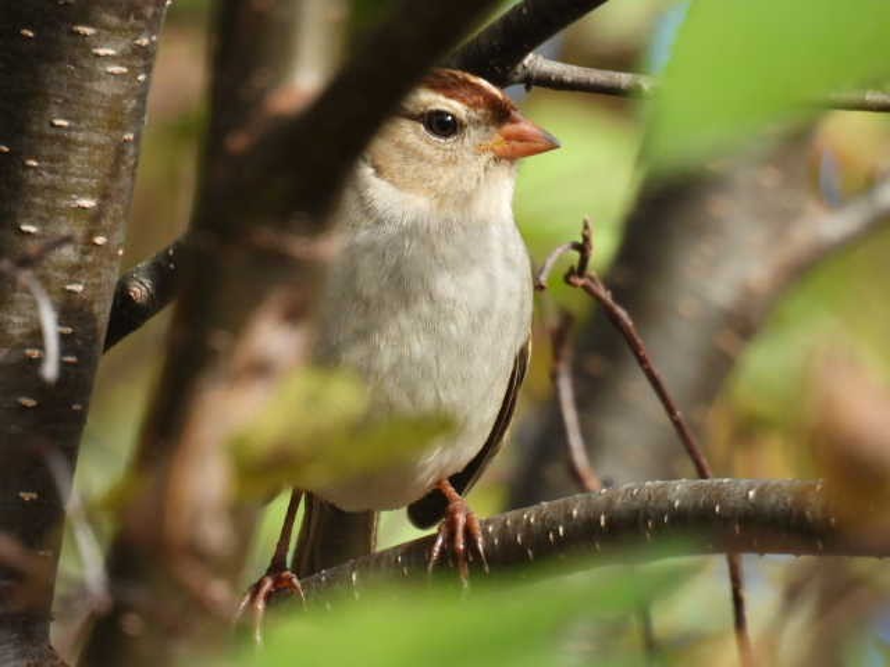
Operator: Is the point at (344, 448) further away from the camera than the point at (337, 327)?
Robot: no
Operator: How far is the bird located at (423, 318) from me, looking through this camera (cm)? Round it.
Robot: Approximately 47 cm.
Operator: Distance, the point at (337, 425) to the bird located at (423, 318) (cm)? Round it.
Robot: The distance is about 22 cm.
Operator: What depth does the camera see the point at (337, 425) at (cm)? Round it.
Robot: Its depth is about 25 cm.
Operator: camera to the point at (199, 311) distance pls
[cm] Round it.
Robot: Maybe 26 cm.
